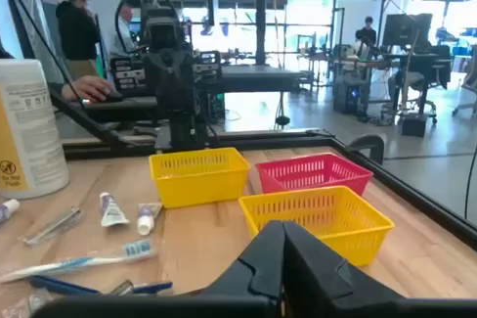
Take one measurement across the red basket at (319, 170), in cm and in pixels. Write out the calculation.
Real size: about 17.3 cm
Edges: (258, 171), (372, 174)
Size in the image = sqrt((372 - 258)^2 + (174 - 171)^2) = 114 px
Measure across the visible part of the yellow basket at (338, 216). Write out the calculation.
Real size: about 17.1 cm
Edges: (242, 196), (385, 235)
Size in the image = sqrt((385 - 242)^2 + (235 - 196)^2) = 148 px
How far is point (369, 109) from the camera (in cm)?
482.8
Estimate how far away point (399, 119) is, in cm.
434.4
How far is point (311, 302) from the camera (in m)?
0.068
